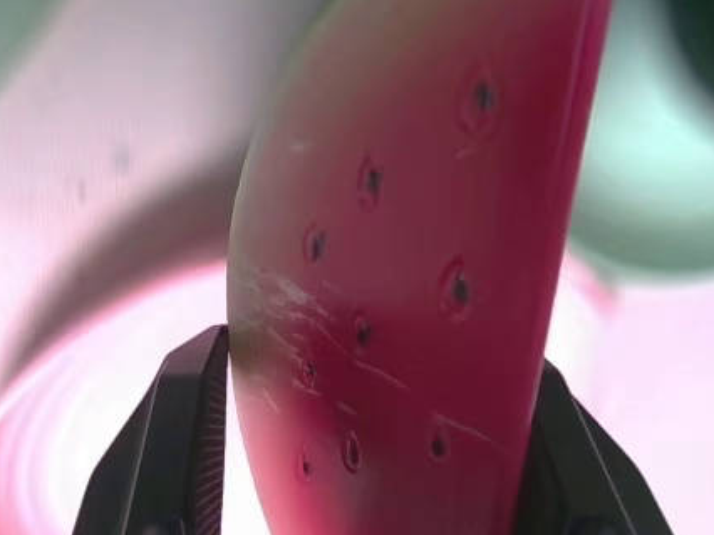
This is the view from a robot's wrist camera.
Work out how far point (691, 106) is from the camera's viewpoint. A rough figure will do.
Around 159 mm.
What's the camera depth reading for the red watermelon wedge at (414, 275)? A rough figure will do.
Around 86 mm.
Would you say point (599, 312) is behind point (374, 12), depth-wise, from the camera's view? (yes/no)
Yes.
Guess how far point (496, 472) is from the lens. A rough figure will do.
Around 83 mm.
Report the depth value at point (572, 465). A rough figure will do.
Around 87 mm.
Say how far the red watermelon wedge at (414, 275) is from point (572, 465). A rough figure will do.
Around 32 mm.
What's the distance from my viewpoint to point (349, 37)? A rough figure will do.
Around 88 mm.
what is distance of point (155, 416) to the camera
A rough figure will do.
Around 92 mm.
